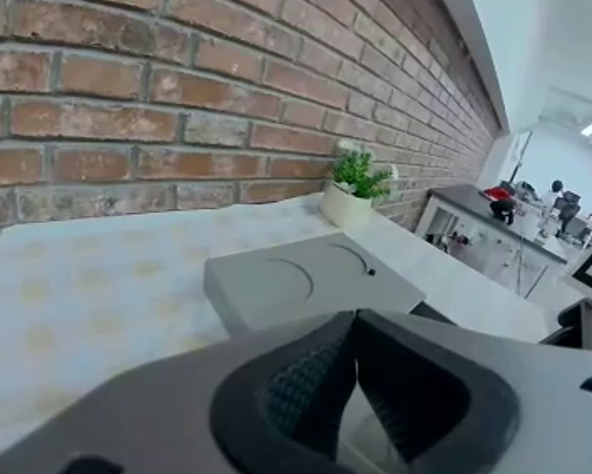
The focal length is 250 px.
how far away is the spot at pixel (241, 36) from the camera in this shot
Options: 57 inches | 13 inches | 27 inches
13 inches
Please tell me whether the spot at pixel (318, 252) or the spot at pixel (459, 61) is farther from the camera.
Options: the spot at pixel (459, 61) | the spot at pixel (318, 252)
the spot at pixel (459, 61)
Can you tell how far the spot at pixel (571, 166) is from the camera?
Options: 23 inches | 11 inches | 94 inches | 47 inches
94 inches
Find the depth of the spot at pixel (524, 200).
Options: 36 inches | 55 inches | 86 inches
86 inches
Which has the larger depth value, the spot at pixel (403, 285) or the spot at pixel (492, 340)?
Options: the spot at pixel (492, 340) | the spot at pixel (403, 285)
the spot at pixel (403, 285)
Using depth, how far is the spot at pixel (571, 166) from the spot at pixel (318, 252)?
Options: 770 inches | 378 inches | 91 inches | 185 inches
185 inches
